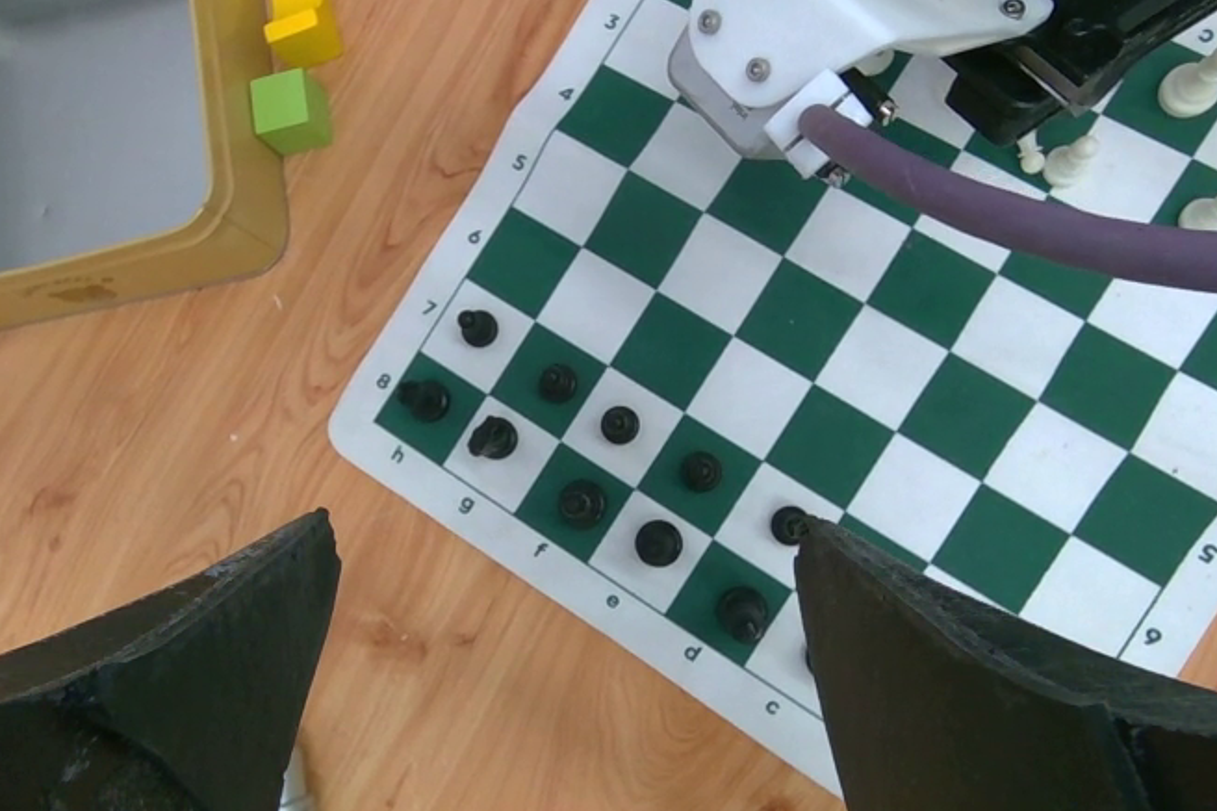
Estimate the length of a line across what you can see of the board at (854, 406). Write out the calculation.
Actual size ≈ 33.3 cm
Edges: (478, 178), (1208, 621)
Apparent size = √((1208 − 478)² + (621 − 178)²) = 854 px
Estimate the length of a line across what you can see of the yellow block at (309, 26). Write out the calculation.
Actual size ≈ 3.0 cm
Edges: (266, 26), (336, 26)
Apparent size = 336 − 266 = 70 px
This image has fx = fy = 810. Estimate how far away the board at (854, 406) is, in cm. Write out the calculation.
Distance = focal length × actual size ÷ apparent size = 810 × 33.3 ÷ 854 = 31.6 cm
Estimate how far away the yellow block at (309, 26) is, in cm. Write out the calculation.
Distance = focal length × actual size ÷ apparent size = 810 × 3.0 ÷ 70 = 34.7 cm
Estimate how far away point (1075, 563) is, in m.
0.300
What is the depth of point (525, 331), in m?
0.342
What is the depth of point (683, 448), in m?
0.327
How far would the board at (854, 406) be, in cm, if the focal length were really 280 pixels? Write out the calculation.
Distance = focal length × actual size ÷ apparent size = 280 × 33.3 ÷ 854 = 10.9 cm
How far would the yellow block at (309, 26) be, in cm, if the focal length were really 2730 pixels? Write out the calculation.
Distance = focal length × actual size ÷ apparent size = 2730 × 3.0 ÷ 70 = 117.0 cm
